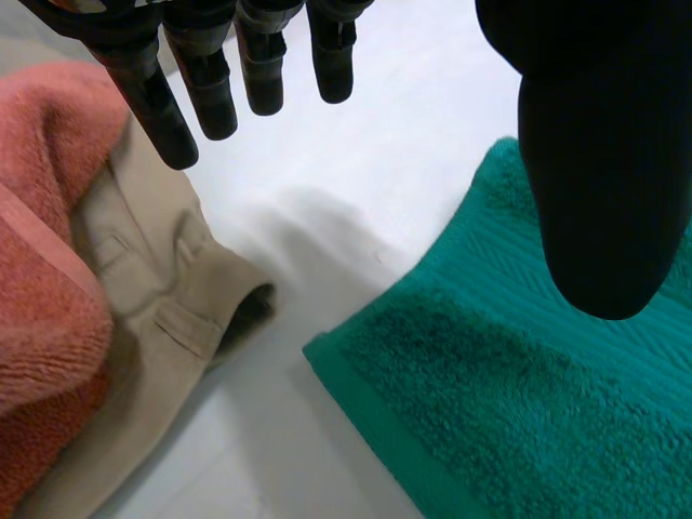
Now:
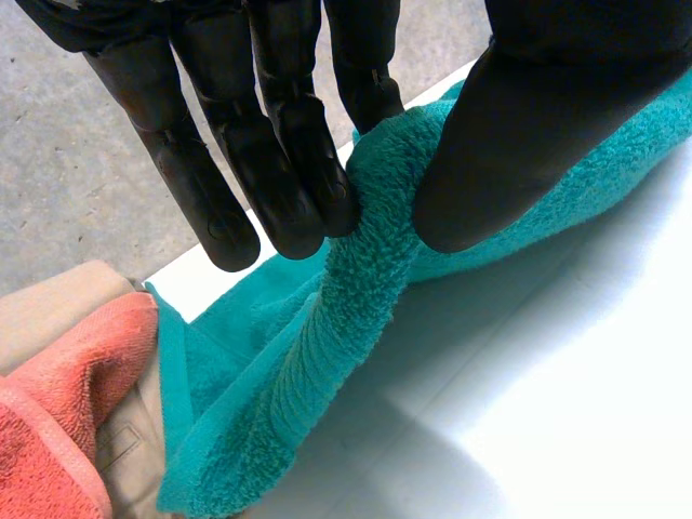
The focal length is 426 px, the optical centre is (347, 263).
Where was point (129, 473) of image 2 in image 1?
[119, 285]
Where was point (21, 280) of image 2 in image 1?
out of view
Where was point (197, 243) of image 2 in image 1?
hidden
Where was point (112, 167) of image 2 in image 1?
out of view
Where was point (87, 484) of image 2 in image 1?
[76, 275]
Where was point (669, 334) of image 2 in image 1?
out of view
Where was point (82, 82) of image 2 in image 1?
out of view
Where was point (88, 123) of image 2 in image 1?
out of view
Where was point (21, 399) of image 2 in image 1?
out of view
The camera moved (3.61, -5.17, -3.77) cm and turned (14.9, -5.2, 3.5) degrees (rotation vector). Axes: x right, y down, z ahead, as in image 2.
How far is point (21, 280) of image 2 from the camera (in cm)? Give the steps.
Same point in image 1: out of view, so can't triangulate
Estimated depth: about 59.0 cm
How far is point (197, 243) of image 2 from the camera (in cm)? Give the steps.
Same point in image 1: hidden, so can't triangulate
Estimated depth: about 70.3 cm
